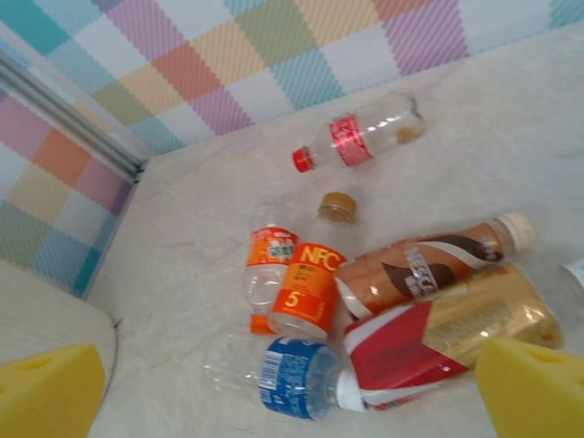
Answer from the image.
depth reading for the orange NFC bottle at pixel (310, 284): 13.7 inches
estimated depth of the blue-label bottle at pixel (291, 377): 11.9 inches
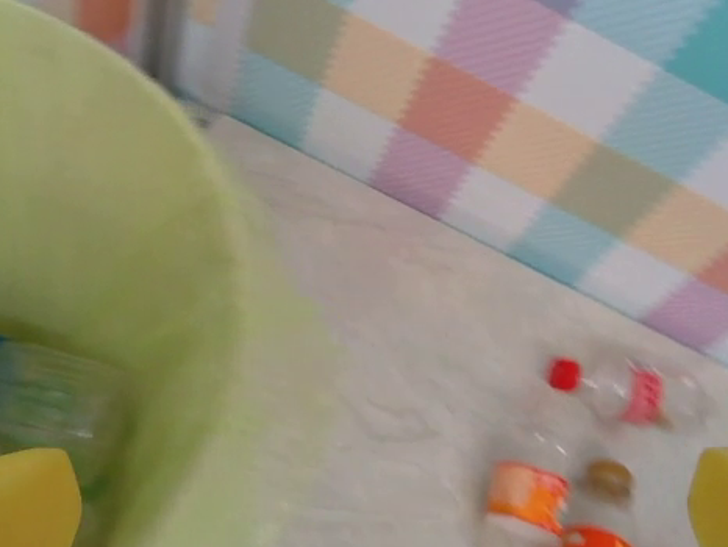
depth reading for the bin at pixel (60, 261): 12.9 inches
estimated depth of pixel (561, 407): 23.1 inches
